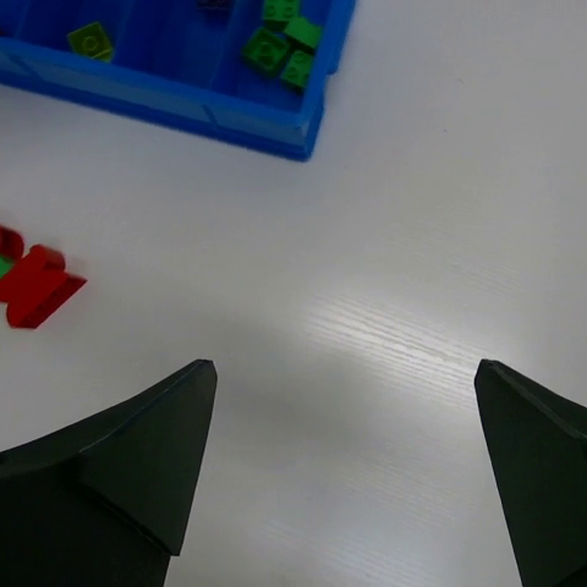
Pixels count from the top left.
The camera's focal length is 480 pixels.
1. In the left-right direction, how far is the green brick at (267, 49) from the fingers (meters)? Round it. Number only. Count right as positive.
-0.07
2. What is the projected distance from the fingertips to the green brick at (267, 49) along the approach direction (meters)? Round it. Number only.
0.37
